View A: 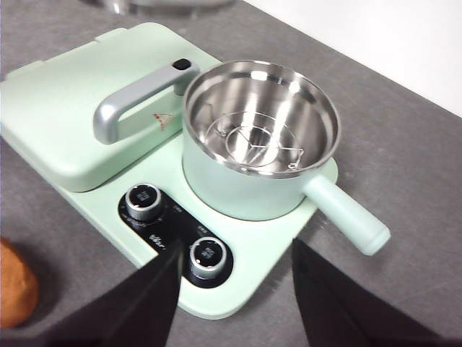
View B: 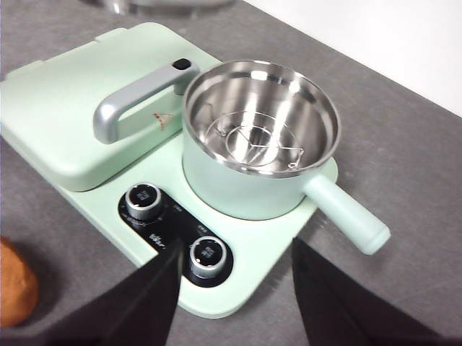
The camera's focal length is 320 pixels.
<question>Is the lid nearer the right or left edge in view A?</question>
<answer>Left.</answer>
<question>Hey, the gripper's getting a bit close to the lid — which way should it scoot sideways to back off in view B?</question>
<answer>Right.</answer>
